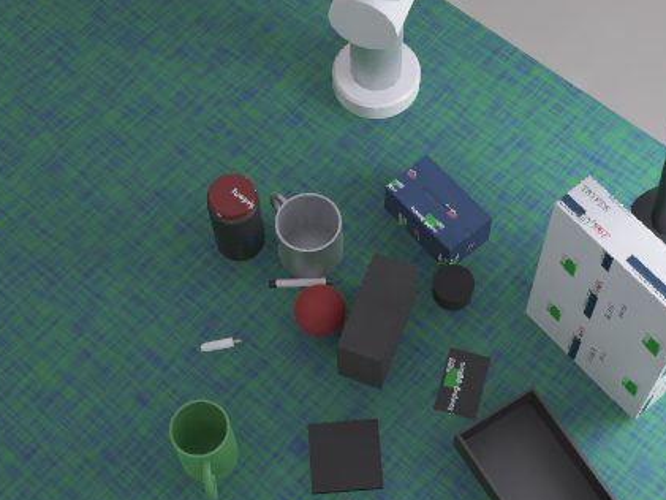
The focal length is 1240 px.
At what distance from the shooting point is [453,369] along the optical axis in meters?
1.566

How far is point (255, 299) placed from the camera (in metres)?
1.619

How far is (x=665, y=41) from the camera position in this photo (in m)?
2.631

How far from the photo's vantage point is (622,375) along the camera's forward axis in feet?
4.835

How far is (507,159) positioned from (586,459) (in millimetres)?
448

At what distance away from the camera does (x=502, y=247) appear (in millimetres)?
1643

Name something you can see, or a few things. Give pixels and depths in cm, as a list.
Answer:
- tray (537,478): 149.7 cm
- jar (236,217): 153.7 cm
- card (462,383): 155.7 cm

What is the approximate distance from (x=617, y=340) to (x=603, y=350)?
0.169ft

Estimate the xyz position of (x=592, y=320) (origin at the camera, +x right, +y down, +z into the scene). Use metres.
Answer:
(0.304, 0.083, 1.446)

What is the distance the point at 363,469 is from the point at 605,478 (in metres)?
0.294

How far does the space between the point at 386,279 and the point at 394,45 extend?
0.330m

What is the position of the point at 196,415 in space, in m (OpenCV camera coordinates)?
(-0.163, 0.198, 1.488)

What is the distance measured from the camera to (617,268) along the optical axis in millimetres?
1312

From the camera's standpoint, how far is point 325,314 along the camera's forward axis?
60.65 inches

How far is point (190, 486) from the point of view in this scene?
151.0cm
